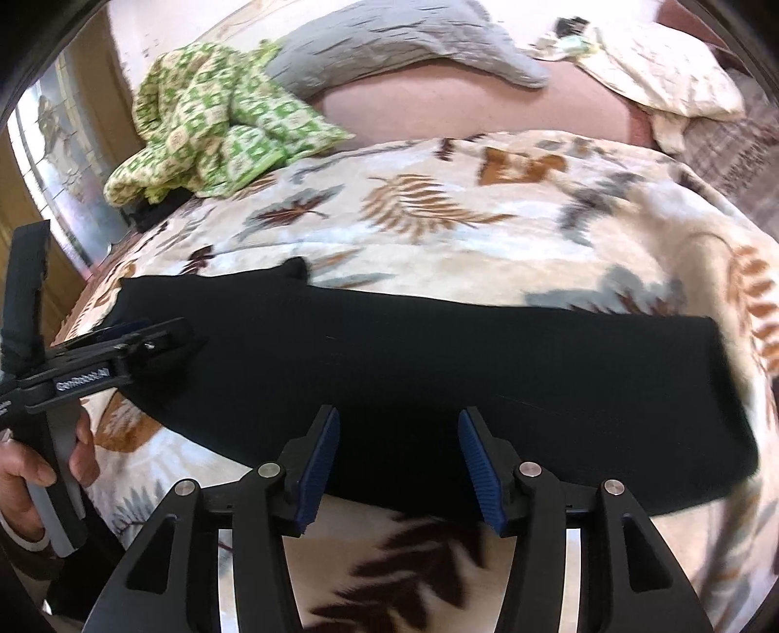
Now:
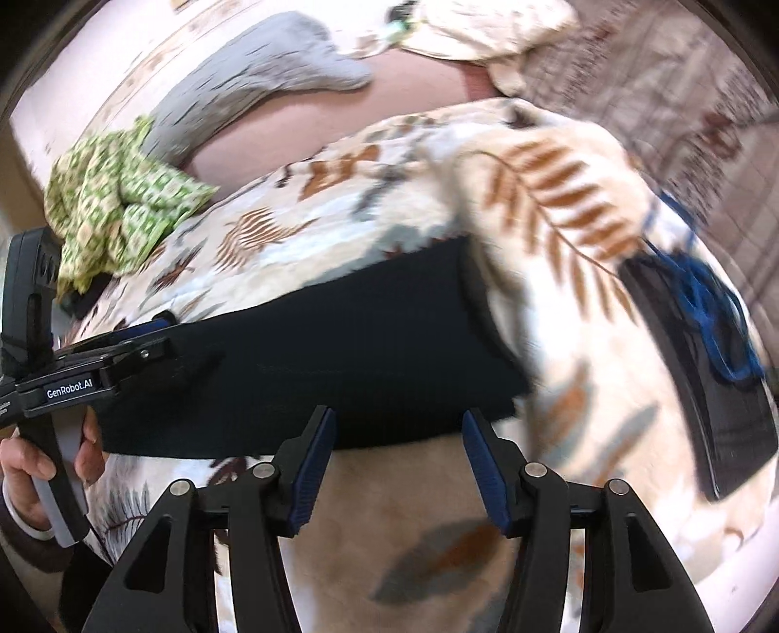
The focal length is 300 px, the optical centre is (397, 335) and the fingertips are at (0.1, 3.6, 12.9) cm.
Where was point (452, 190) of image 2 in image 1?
[672, 253]
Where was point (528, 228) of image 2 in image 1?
[748, 332]
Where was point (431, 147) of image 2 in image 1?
[654, 197]
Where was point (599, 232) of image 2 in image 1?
[769, 347]
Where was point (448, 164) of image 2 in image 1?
[680, 229]
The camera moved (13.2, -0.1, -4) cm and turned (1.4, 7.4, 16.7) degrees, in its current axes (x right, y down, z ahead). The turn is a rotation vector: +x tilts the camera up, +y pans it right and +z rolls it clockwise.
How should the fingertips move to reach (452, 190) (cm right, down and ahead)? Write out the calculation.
Same point in image 1: (672, 253)
Lens distortion: too large to triangulate
Depth by eye: about 22.2 cm
Right of the camera: about 4.5 cm
Down from the camera: about -11.9 cm
Offset = (right, down, depth) - fingertips = (4.5, -11.9, 22.2) - (0.1, 3.6, 12.9) = (4.4, -15.5, 9.3) cm
Would the fingertips close on that exact spot? no
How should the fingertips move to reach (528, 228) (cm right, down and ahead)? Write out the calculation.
Same point in image 1: (748, 332)
Lens distortion: too large to triangulate
Depth by eye: about 15.9 cm
Right of the camera: about 7.8 cm
Down from the camera: about -6.4 cm
Offset = (right, down, depth) - fingertips = (7.8, -6.4, 15.9) - (0.1, 3.6, 12.9) = (7.7, -10.0, 3.0) cm
Would the fingertips close on that exact spot? no
